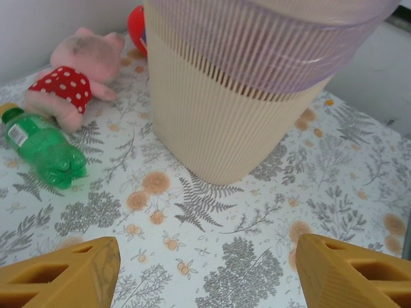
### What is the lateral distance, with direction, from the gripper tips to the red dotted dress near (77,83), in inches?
left 8 in

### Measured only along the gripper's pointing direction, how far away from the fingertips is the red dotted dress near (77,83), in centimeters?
34 cm

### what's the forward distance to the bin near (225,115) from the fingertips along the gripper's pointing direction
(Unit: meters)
0.20 m

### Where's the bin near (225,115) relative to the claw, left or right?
right

